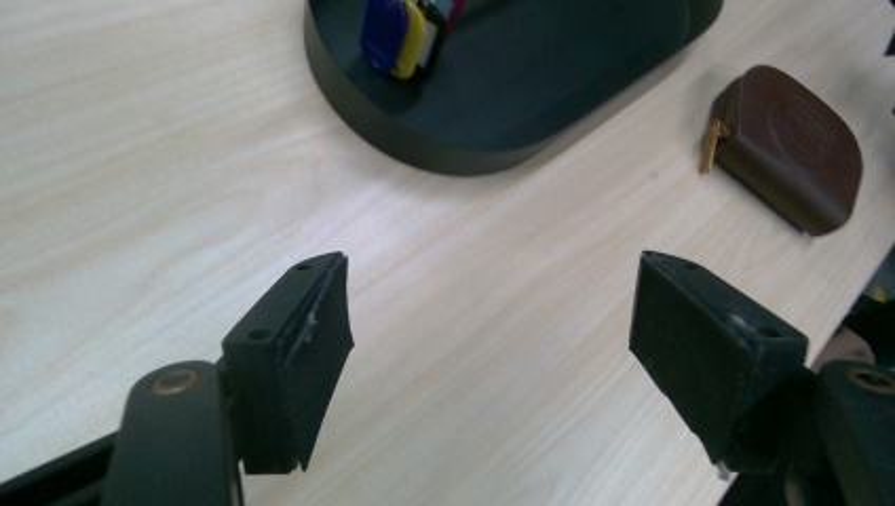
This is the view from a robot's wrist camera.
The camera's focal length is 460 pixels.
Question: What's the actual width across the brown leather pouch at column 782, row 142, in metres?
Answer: Around 0.105 metres.

